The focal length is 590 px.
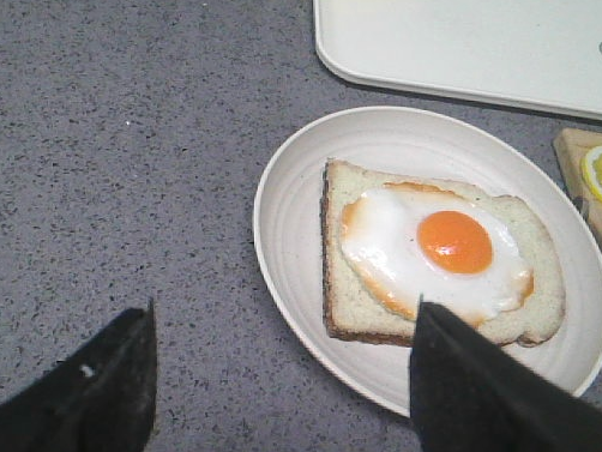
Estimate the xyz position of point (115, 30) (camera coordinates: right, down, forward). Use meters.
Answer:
(-0.125, -0.132, 0.391)

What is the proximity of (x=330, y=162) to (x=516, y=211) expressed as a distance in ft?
0.372

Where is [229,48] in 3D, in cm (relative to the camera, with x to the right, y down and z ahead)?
(-5.0, -12.4, 40.7)

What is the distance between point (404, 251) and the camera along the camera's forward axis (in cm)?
31.0

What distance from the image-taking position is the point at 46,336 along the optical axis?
267 mm

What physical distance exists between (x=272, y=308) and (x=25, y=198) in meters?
0.141

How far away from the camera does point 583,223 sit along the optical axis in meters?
0.352

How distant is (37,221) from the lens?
0.979 feet

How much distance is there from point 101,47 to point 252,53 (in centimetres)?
10.1

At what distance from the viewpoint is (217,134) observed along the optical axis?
36.0cm

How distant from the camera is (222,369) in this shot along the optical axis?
0.279 metres

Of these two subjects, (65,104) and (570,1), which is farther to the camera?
(570,1)

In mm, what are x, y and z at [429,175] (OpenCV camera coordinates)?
(82, -32, 377)

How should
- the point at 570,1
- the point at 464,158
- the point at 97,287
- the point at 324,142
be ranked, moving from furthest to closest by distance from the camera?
the point at 570,1 → the point at 464,158 → the point at 324,142 → the point at 97,287

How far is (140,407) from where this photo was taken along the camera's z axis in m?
0.101

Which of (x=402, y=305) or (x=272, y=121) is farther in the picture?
(x=272, y=121)

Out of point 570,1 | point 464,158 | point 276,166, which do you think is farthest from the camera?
point 570,1

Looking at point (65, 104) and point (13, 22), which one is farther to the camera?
point (13, 22)

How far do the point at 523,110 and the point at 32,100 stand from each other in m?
0.341

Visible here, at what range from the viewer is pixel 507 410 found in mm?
81

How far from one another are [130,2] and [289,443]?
0.314 m

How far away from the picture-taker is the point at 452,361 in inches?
3.78

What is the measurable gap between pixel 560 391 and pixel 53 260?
259 mm
